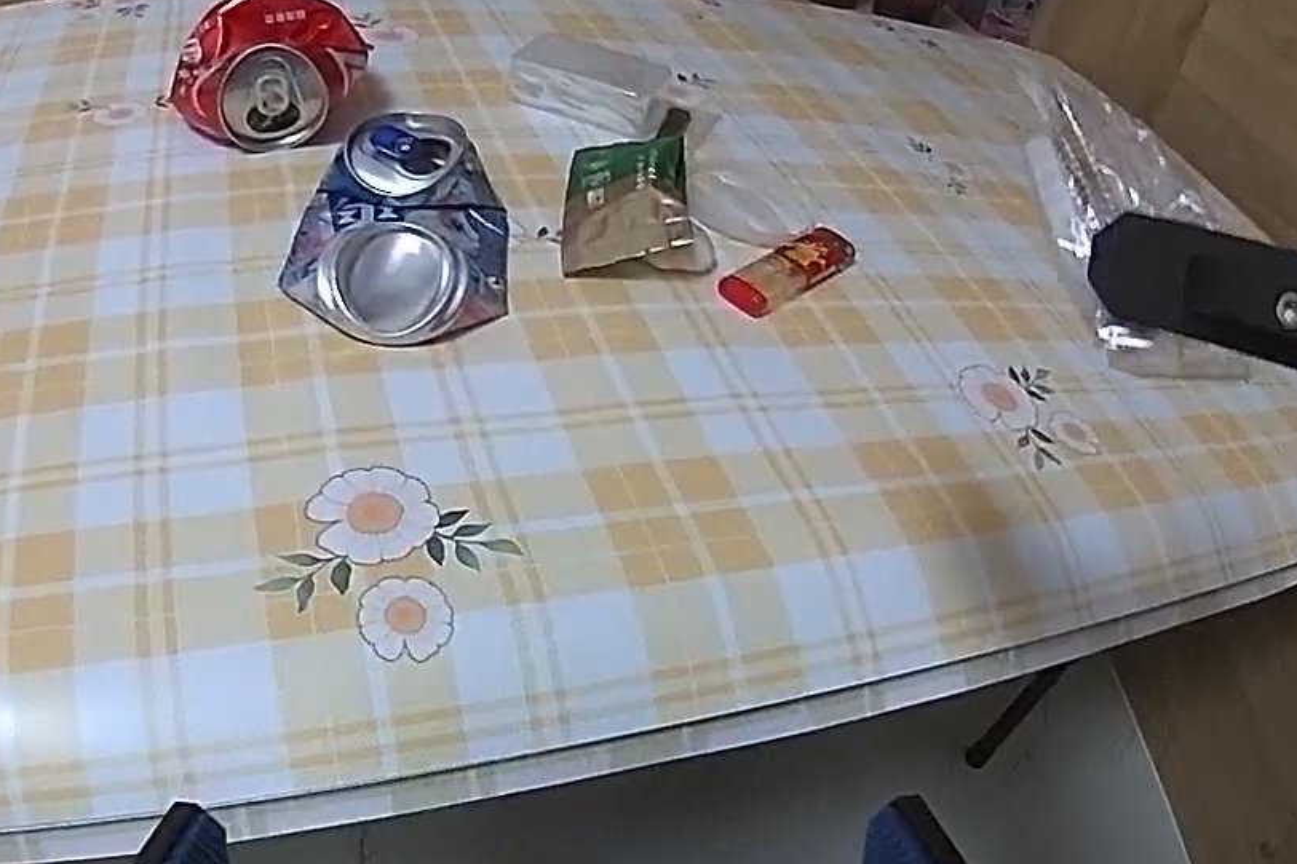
In standard image coordinates, where y grows downward, which of the crushed red can located at x=267, y=71 or the crushed blue can located at x=400, y=251 has the smaller y value? -> The crushed red can
With the camera turning rightward, would whatever is at the centre of the current view leave the shot earlier or later than the crushed blue can located at x=400, y=251? -> Later
If this photo were mirrored left to right, would the crushed red can located at x=267, y=71 end up on the left half? -> No
To get the crushed red can located at x=267, y=71 more centred, should the arm rotate the camera a bit right? -> No
